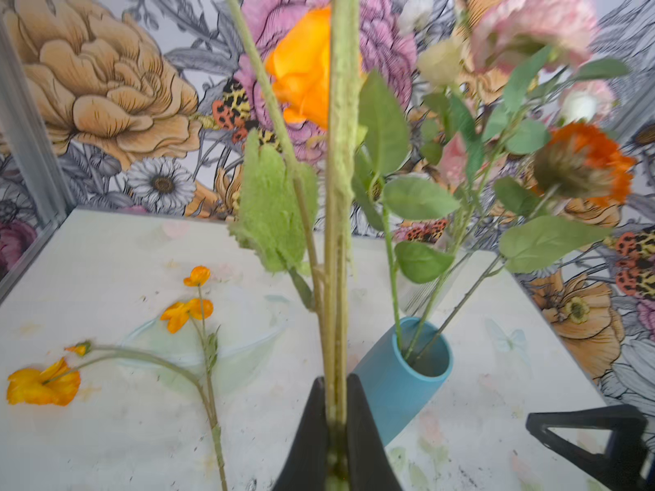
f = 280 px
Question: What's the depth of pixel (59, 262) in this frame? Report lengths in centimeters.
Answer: Estimated at 49.2 cm.

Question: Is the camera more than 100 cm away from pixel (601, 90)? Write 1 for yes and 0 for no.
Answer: 0

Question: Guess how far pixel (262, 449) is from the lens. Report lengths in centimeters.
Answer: That's 38.7 cm.

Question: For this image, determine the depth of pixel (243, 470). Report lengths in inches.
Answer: Close to 14.5 in.

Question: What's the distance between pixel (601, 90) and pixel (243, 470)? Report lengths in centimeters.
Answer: I'd say 76.8 cm.

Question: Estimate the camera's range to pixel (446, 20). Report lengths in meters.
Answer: Around 0.468 m.

